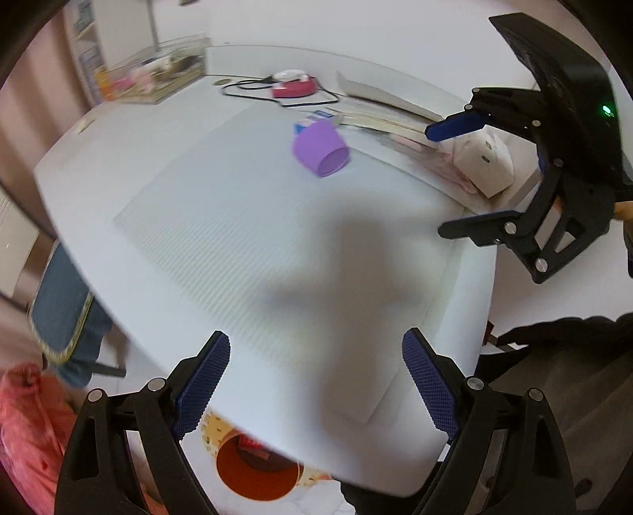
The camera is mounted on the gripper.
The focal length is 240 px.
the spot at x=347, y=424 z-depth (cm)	19.5
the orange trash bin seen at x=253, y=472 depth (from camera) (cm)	55.8
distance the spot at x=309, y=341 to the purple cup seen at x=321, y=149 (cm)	22.1
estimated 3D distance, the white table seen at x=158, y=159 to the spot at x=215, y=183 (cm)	15.4
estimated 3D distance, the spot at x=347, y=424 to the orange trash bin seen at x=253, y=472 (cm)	64.5
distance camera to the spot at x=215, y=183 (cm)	29.9
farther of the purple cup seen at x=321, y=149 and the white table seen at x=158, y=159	white table
